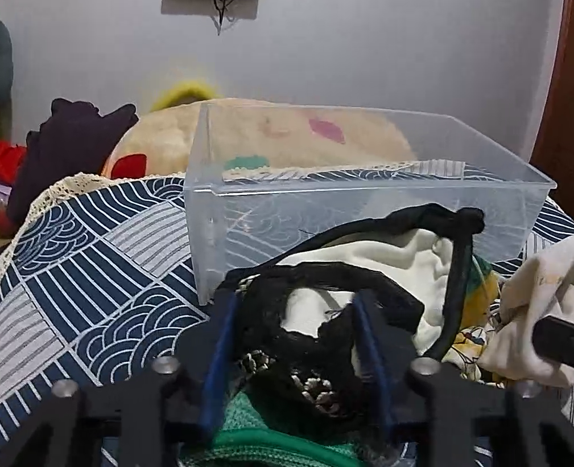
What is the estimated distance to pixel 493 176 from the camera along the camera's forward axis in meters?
0.273

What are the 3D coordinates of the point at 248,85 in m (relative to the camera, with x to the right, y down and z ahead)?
(-0.175, -0.663, 1.469)

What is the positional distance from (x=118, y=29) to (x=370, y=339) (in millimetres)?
1610

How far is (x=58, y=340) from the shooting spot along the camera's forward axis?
16.5 cm

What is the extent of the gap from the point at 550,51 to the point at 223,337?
258.9 cm

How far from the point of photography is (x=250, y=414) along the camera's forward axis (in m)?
0.095

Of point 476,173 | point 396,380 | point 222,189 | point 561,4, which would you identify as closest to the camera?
point 396,380

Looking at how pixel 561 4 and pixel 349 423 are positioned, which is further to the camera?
pixel 561 4

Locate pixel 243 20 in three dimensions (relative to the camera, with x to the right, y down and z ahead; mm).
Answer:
(-194, -909, 1300)

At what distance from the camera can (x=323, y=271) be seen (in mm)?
127

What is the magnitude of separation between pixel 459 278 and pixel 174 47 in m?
1.530

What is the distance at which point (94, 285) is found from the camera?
0.676ft

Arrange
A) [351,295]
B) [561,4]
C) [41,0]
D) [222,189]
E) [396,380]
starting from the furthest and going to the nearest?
1. [561,4]
2. [41,0]
3. [222,189]
4. [351,295]
5. [396,380]

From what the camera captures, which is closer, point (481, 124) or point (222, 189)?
point (222, 189)

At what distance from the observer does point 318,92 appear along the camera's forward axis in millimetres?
1549

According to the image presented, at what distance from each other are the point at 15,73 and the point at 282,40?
4.238ft

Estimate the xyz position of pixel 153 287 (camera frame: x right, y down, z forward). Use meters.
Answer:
(-0.085, 0.035, 0.209)

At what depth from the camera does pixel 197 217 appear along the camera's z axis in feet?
0.544

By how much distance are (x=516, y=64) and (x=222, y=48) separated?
68.81 inches

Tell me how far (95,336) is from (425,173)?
346mm

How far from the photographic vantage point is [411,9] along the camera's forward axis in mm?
1385

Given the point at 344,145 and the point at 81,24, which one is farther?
the point at 81,24

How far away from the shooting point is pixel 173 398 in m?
0.071
